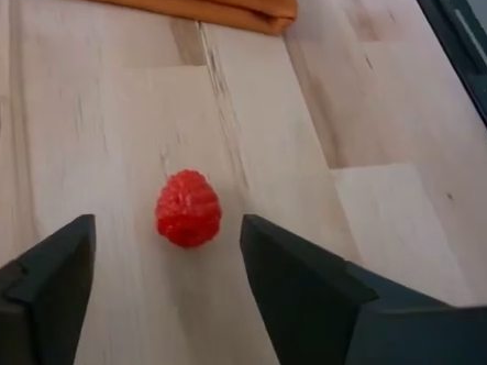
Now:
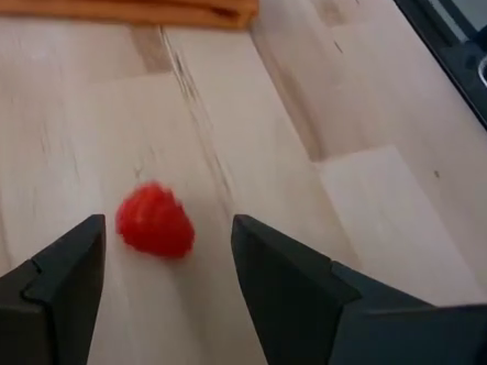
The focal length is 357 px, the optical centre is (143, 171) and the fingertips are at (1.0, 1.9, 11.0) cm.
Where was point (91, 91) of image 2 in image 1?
[127, 75]
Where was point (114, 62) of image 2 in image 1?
[151, 50]
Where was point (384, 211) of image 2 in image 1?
[393, 225]
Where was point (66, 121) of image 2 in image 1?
[100, 100]
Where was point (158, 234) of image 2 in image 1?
[184, 221]
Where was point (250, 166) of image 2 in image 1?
[269, 166]
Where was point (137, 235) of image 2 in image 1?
[163, 220]
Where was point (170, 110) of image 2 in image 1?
[200, 103]
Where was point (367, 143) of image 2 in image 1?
[386, 158]
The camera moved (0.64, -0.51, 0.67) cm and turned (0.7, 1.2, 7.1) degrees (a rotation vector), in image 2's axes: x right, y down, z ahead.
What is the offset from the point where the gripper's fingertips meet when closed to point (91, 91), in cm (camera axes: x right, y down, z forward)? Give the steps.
In image 1: (127, 75)
Lens distortion: small
Corrected for the turn = (127, 75) rotated by (-0.7, -1.2, -7.1) degrees = (108, 83)
Disparity in x = 108 - 91 = 17 px
Pixels from centre = 108 - 143 = -35 px
Depth = (focal length * move right - pixels from centre * move ahead) / disparity = (357 * 0.64 - (-35) * 0.67) / 17 = (228.48 - (-23.45)) / 17 = 251.93 / 17 = 14.8 cm
Right of the camera = (x - centre x) * depth / focal length = (91 - 143) * 14.8 / 357 = -2.2 cm
Down from the camera = (y - centre y) * depth / focal length = (91 - 171) * 14.8 / 357 = -3.3 cm
From the fingertips = (right, down, depth) - fingertips = (-2.2, -3.3, 14.8) - (1.0, 1.9, 11.0) = (-3.2, -5.2, 3.8) cm
Between the fingers? no
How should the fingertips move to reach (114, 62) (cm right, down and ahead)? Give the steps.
In image 1: (151, 50)
Lens distortion: small
Corrected for the turn = (151, 50) rotated by (-0.7, -1.2, -7.1) degrees = (129, 55)
Disparity in x = 129 - 114 = 15 px
Pixels from centre = 129 - 143 = -14 px
Depth = (focal length * move right - pixels from centre * move ahead) / disparity = (357 * 0.64 - (-14) * 0.67) / 15 = (228.48 - (-9.38)) / 15 = 237.86 / 15 = 15.9 cm
Right of the camera = (x - centre x) * depth / focal length = (114 - 143) * 15.9 / 357 = -1.3 cm
Down from the camera = (y - centre y) * depth / focal length = (62 - 171) * 15.9 / 357 = -4.9 cm
From the fingertips = (right, down, depth) - fingertips = (-1.3, -4.9, 15.9) - (1.0, 1.9, 11.0) = (-2.3, -6.8, 4.9) cm
Between the fingers? no
